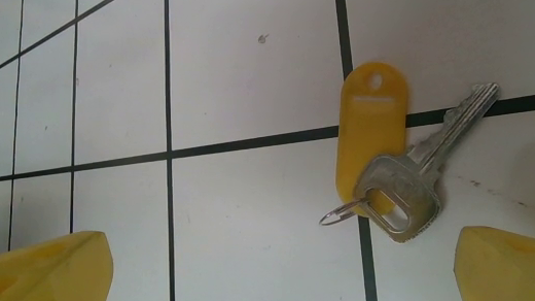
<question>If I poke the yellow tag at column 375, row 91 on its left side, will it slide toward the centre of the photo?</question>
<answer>no</answer>
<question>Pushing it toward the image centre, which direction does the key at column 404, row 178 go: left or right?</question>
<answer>left</answer>
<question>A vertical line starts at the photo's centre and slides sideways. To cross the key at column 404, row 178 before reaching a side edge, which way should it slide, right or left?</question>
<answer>right</answer>
